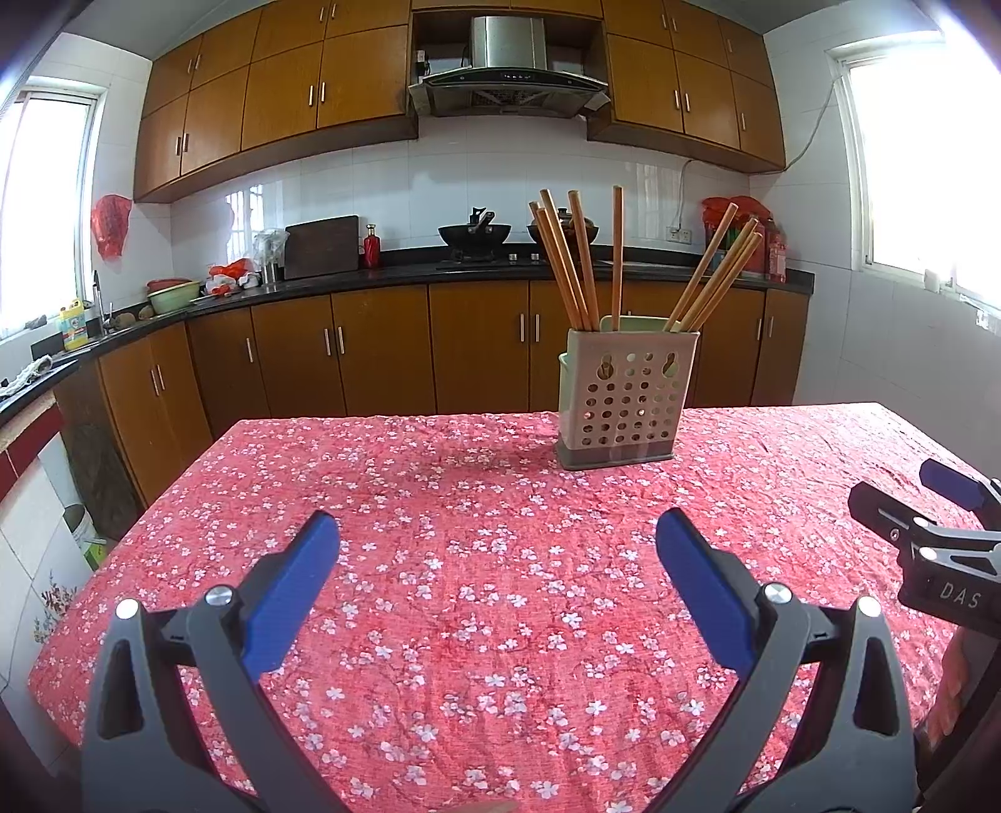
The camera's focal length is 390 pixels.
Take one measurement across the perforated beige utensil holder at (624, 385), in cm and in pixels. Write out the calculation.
Actual span ≈ 15.3 cm
Opposite edges: (625, 463), (630, 316)
Span in pixels = √((630 − 625)² + (463 − 316)²) = 147 px
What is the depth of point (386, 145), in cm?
156.9
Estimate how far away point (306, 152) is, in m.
1.465
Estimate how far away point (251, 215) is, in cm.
160.8
